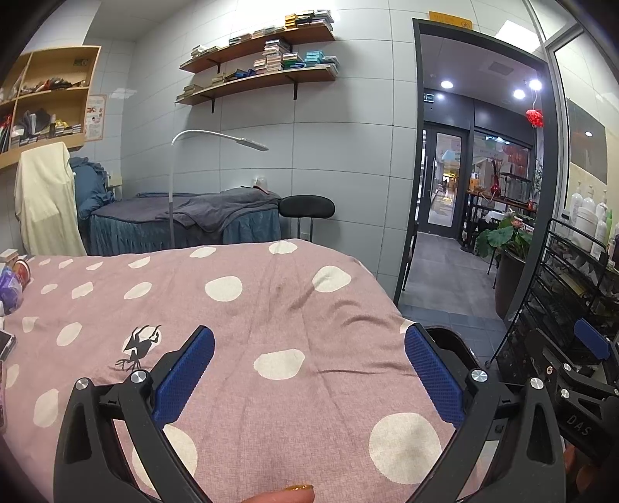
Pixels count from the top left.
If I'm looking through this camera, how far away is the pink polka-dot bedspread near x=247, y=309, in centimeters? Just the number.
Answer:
37.7
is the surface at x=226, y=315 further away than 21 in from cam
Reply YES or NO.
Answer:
NO.
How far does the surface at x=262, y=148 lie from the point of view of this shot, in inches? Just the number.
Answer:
44.0
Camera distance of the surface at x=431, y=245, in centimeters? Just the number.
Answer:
349.7
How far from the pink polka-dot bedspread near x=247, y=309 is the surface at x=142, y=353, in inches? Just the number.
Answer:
7.4
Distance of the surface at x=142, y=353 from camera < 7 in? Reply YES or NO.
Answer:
NO.
